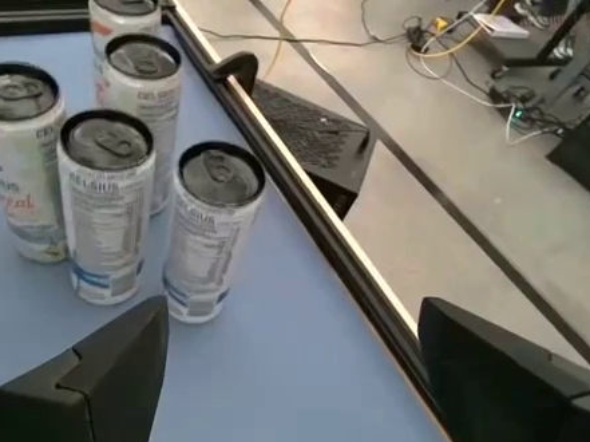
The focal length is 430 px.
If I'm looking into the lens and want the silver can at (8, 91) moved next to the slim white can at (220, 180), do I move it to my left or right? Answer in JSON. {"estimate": "left"}
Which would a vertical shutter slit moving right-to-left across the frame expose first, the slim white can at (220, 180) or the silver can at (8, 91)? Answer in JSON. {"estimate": "the slim white can"}
